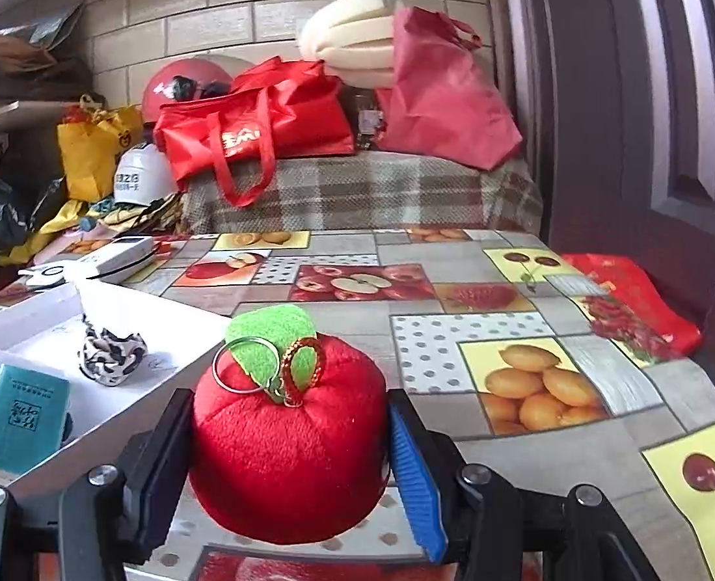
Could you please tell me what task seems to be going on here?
The gripper seems to be picking up or moving an object, perhaps to or from the open white box.

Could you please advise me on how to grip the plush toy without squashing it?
Hold it gently around its sides with light, even pressure, since it is soft.

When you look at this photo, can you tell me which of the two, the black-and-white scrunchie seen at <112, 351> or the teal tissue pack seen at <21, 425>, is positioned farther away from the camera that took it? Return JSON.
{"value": "black-and-white scrunchie"}

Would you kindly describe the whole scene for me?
A gripper holds a soft red toy with a green leaf and a metal ring above a table covered in a fruit-patterned print. A white open box on the left holds a teal pack and a black-and-white fabric item. Behind the table, red bags and other household items sit in front of a pale brick-patterned wall.

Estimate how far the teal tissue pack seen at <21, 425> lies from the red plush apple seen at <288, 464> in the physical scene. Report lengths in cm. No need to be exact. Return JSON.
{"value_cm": 18}

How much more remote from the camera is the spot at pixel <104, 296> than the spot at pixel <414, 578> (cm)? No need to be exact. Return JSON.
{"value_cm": 21}

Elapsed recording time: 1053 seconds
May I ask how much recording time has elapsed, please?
1053 seconds

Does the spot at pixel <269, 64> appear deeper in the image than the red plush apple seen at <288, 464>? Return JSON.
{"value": true}

